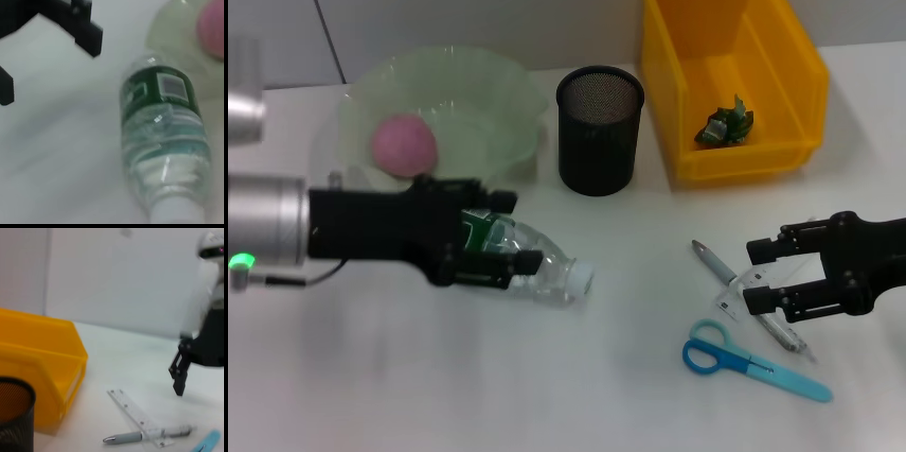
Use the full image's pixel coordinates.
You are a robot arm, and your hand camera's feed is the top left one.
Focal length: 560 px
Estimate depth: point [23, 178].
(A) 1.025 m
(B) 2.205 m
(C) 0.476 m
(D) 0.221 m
(C) 0.476 m
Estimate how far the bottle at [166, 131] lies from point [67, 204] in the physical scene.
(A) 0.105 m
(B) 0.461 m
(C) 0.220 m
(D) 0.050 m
(A) 0.105 m
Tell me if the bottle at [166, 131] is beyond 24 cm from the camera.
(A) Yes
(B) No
(A) Yes
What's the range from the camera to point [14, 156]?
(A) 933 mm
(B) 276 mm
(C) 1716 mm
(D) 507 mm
(D) 507 mm
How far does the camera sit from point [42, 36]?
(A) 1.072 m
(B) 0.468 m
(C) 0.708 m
(C) 0.708 m
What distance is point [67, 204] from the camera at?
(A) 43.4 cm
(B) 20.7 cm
(A) 43.4 cm
